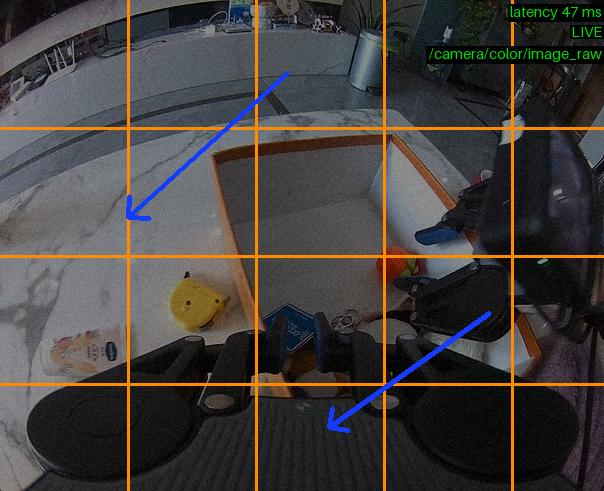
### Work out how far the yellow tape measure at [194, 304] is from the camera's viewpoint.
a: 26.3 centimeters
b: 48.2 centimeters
a

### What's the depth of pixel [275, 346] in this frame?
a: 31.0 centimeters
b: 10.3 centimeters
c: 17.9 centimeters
b

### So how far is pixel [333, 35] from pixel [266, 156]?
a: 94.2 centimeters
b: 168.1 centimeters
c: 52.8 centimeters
b

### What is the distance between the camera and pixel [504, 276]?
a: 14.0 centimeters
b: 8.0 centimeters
a

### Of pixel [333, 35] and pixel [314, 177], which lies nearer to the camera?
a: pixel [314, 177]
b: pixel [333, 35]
a

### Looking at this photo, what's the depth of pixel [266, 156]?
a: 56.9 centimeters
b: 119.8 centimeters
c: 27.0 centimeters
c

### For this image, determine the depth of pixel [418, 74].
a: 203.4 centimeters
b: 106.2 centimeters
a

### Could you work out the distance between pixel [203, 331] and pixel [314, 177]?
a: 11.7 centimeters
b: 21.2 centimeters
b

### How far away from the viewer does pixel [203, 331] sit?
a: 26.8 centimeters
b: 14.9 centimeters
a

